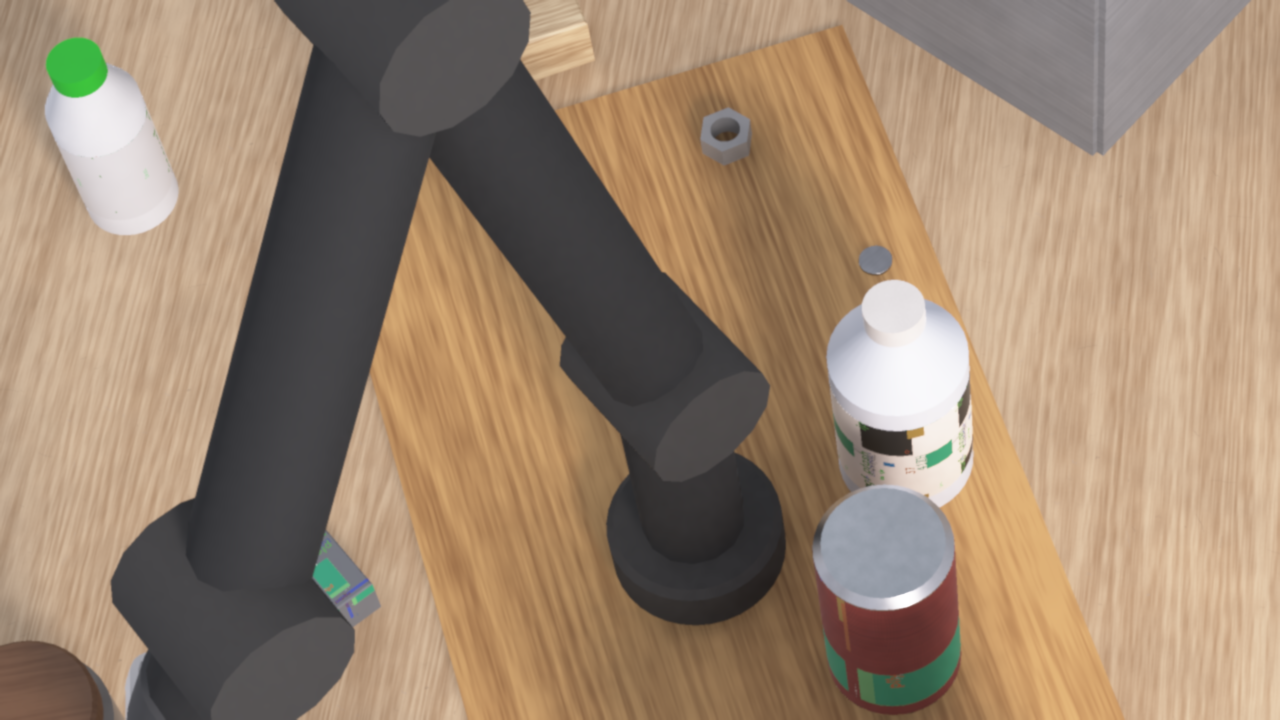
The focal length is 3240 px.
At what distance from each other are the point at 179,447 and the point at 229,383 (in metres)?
0.50

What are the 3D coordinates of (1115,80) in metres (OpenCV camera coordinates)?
(0.250, -0.147, 1.704)

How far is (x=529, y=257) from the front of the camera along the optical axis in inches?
52.26

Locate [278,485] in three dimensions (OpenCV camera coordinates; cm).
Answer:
(-13.7, 4.8, 122.8)

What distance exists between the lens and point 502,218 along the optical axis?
1294mm

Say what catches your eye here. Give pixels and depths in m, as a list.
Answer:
- bottle [108,140]: 1.722 m
- nut [722,125]: 1.778 m

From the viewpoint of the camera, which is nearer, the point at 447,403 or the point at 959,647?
the point at 959,647

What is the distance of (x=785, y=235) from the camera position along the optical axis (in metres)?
1.74

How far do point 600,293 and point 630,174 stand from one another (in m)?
0.42

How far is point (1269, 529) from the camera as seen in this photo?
1622 millimetres

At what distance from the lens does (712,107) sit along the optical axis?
1793 millimetres

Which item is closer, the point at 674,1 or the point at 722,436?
the point at 722,436

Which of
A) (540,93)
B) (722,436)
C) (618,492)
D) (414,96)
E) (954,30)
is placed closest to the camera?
(414,96)

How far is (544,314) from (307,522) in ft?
1.66

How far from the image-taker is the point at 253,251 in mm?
1780

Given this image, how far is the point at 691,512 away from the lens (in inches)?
61.52

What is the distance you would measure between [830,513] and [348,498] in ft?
0.98

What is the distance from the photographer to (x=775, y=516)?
1.62 m
